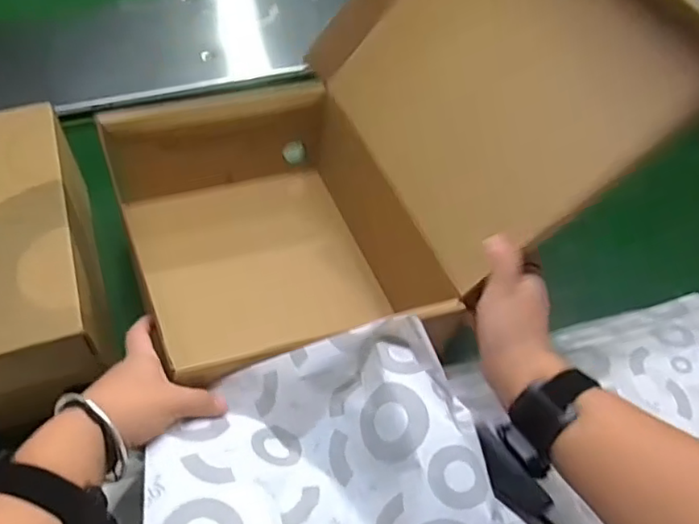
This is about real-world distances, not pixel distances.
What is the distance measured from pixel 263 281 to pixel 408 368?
247mm

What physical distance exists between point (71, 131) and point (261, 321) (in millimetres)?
297

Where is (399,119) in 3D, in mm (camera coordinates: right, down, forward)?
(42, -123, 543)

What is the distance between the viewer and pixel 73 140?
64.8 cm

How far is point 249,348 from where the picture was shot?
562 mm

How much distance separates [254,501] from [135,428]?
0.285ft

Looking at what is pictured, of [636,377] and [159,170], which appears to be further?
[159,170]

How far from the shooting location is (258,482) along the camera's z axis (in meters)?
0.367

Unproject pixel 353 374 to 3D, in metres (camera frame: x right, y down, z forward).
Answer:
(0.002, 0.077, 0.399)

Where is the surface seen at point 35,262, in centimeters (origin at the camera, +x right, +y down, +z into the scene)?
(-26.2, 0.2, 49.4)

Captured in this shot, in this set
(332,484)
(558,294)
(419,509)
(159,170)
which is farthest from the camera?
(558,294)

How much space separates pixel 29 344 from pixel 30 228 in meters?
0.118

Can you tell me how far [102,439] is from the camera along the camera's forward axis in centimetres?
34.0

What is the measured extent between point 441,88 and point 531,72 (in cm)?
7.8

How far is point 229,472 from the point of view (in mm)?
364

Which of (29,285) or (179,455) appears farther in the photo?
(29,285)

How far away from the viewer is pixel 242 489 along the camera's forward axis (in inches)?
14.17

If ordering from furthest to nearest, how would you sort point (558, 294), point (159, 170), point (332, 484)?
point (558, 294), point (159, 170), point (332, 484)

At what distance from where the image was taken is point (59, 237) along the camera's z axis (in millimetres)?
508

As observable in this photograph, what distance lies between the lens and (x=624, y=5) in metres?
0.414

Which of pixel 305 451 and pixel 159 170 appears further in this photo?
pixel 159 170

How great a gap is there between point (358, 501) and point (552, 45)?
347 millimetres

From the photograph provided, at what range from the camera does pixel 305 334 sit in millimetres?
579
